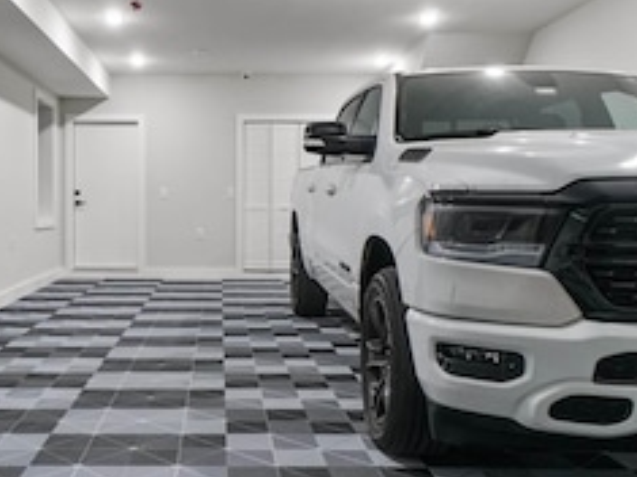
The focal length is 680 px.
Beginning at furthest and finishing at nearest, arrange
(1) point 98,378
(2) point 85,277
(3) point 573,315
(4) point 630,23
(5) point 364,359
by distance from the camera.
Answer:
(2) point 85,277
(4) point 630,23
(1) point 98,378
(5) point 364,359
(3) point 573,315

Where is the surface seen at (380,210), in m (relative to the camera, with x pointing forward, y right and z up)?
(2.59, 0.20, 0.11)

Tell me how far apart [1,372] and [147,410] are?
1192 mm

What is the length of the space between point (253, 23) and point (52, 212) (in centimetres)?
404

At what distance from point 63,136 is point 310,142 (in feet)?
21.9

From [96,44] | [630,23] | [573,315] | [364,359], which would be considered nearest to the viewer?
[573,315]

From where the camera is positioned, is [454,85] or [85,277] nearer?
[454,85]

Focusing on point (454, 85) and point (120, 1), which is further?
point (120, 1)

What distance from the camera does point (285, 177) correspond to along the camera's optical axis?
931 cm

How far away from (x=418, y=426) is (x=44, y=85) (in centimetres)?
717

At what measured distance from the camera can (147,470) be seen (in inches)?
89.7

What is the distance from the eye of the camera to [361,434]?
2.77 m

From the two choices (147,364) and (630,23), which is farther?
(630,23)

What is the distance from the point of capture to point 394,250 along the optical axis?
234cm

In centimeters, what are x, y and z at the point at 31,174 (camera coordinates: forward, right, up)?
(720, -327, 72)

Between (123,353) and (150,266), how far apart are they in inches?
200

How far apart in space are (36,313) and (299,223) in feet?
8.48

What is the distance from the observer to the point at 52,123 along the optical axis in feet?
28.6

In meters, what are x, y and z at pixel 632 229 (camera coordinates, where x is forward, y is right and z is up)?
(1.80, 0.74, 0.02)

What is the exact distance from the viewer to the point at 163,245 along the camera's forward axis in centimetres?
913

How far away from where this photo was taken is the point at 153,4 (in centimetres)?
593

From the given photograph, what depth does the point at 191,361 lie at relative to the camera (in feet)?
13.1

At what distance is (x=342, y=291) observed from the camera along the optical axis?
329cm
